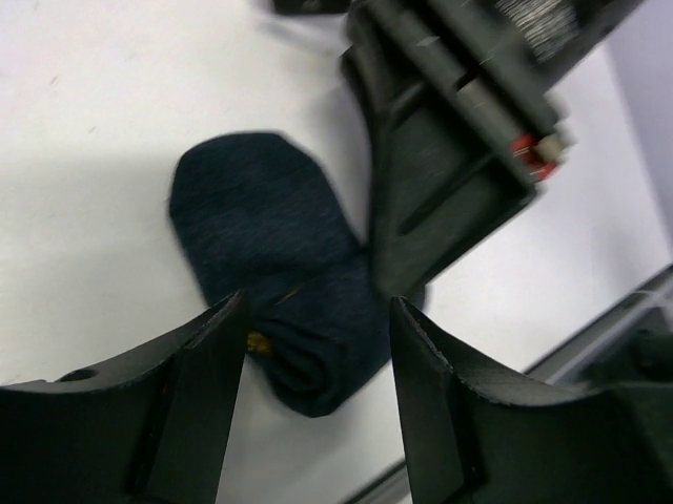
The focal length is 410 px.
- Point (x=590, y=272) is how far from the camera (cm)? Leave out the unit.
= 37.0
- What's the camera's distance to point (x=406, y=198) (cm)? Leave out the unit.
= 16.6
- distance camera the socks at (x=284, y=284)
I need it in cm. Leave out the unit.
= 16.5
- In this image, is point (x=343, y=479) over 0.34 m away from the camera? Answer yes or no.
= no
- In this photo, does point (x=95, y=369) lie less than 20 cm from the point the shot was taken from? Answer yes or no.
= yes
